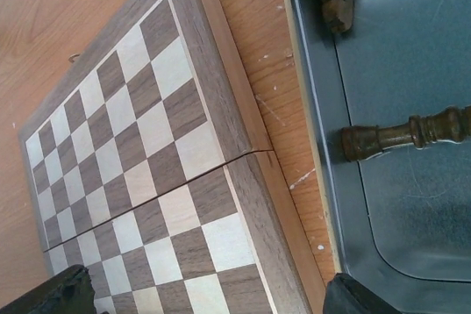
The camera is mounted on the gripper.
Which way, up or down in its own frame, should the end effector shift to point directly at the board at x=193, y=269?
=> down
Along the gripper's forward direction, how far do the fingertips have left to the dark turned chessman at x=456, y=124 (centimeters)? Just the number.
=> 5.6
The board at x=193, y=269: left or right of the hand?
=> left
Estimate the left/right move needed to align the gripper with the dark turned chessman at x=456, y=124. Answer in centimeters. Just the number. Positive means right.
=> +9.4
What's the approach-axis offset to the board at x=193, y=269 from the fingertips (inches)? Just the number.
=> 3.8
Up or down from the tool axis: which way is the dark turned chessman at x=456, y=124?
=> up
